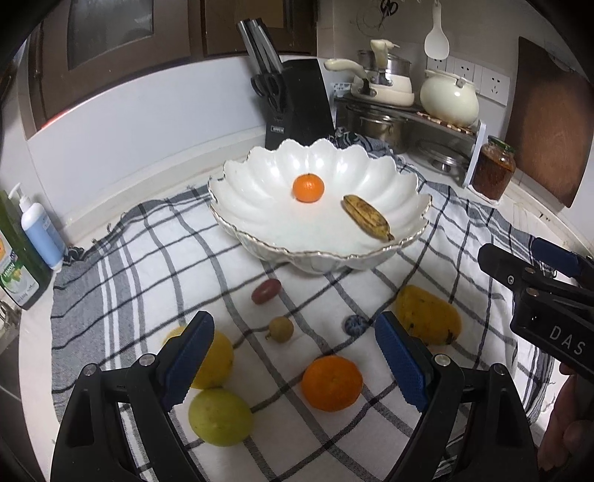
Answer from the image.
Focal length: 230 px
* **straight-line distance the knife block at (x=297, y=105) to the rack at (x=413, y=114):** 27.7 cm
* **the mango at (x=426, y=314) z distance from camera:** 17.5 cm
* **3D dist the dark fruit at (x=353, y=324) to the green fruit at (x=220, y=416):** 13.6 cm
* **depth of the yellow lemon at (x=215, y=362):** 14.5 cm
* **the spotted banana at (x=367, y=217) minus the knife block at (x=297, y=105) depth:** -11.6 cm
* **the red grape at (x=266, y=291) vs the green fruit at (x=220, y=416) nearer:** the green fruit
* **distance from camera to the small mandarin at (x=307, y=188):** 32.2 cm
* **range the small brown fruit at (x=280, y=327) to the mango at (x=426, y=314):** 13.2 cm
